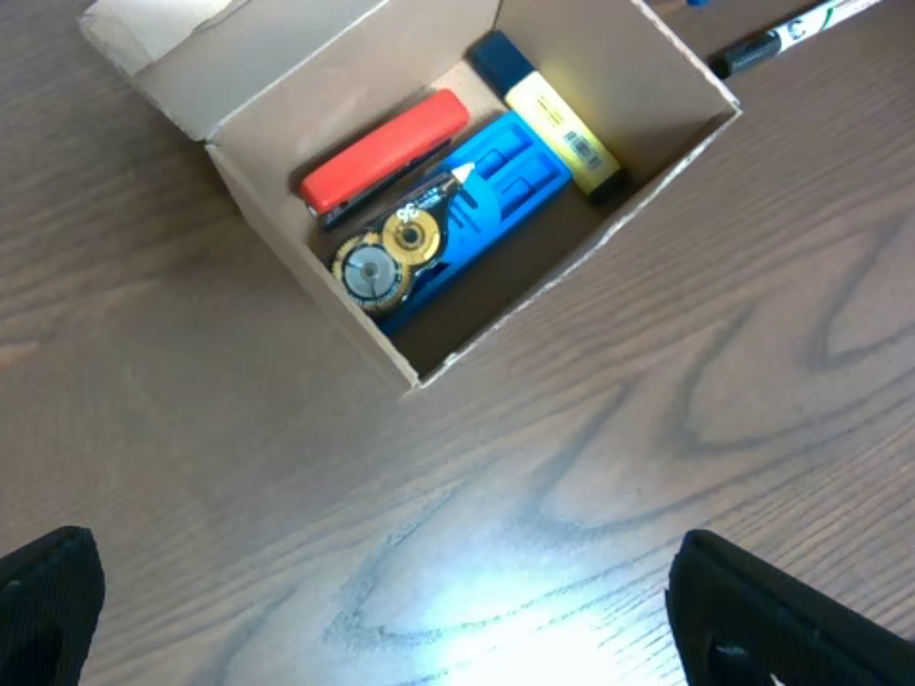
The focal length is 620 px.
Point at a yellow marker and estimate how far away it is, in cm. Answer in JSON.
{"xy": [504, 67], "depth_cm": 35.8}
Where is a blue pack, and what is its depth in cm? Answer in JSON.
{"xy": [521, 174], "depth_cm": 34.0}
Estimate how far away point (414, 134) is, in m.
0.332
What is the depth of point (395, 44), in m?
0.301
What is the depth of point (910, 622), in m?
0.336
